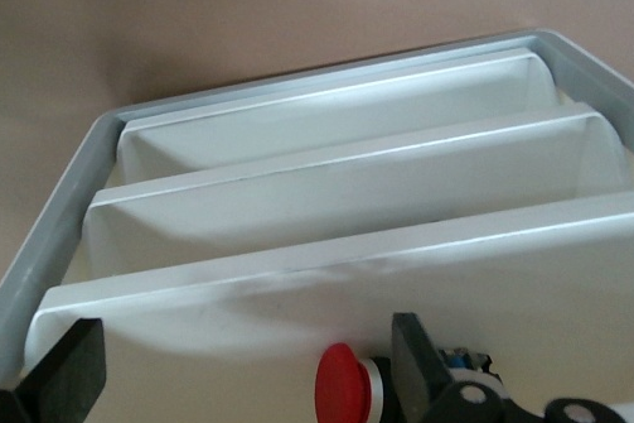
On which side, left or right, of the fingers is the red button? Answer in JSON.
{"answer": "right"}
find the forward offset of the red button from the fingertips along the tool axis
Use cm. No need to be exact. Answer in JSON.
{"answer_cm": 3}
